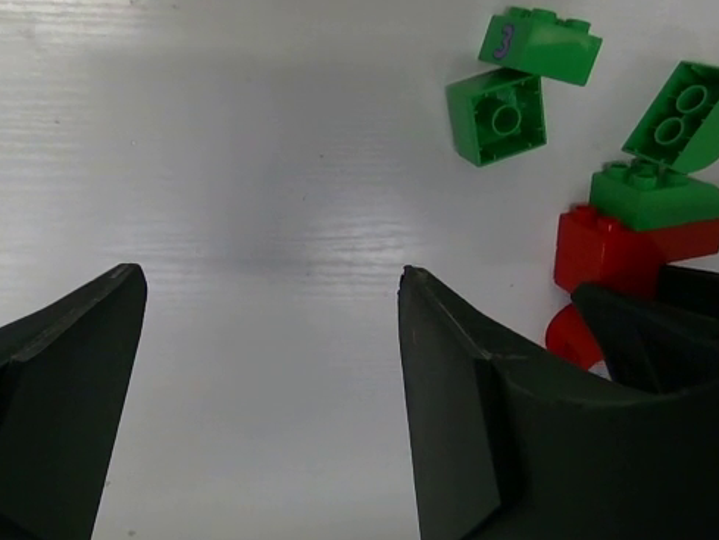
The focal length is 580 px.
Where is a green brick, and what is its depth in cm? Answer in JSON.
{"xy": [535, 41], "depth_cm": 21.6}
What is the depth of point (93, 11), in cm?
21.3
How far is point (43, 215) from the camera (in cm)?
23.8
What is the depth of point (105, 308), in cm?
11.9
